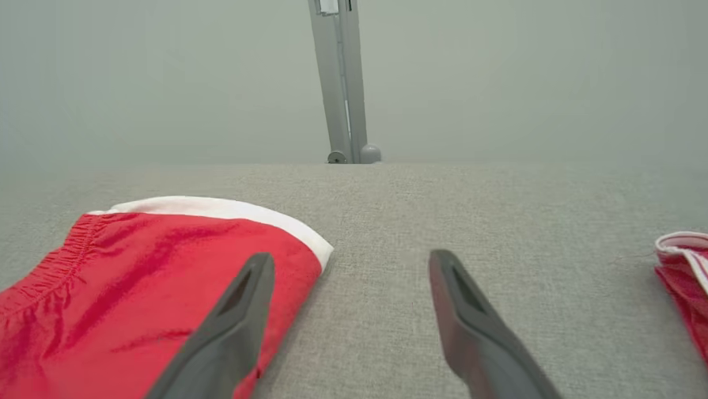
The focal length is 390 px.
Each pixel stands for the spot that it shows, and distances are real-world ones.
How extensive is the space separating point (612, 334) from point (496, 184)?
172mm

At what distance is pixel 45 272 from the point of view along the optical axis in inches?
9.12

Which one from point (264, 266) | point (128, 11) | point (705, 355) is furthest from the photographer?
point (128, 11)

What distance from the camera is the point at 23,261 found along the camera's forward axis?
1.007ft

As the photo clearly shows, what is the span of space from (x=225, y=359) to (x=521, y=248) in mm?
242

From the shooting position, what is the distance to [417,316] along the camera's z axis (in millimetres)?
225

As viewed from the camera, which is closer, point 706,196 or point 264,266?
point 264,266

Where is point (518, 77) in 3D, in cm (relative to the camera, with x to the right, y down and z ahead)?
(25.6, -18.8, 63.4)

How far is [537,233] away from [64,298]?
314 millimetres

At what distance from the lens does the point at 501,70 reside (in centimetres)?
63.4

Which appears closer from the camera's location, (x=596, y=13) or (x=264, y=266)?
(x=264, y=266)

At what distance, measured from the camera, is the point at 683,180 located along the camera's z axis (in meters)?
0.343

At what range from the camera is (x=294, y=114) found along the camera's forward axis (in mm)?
728

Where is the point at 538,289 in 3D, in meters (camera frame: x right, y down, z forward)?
(0.112, 0.055, 0.237)

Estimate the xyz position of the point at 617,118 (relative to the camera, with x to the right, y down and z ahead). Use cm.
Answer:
(41.3, -12.6, 63.4)

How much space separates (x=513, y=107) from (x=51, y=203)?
2.147 feet

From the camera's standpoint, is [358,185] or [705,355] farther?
[358,185]

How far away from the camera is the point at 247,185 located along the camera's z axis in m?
0.387

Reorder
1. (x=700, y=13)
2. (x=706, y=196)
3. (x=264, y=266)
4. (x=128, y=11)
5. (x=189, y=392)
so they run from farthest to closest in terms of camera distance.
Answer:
(x=128, y=11) → (x=700, y=13) → (x=706, y=196) → (x=264, y=266) → (x=189, y=392)

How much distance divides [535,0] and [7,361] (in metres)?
0.692

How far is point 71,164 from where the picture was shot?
885mm

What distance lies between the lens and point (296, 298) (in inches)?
8.70

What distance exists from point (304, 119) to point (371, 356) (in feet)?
1.915
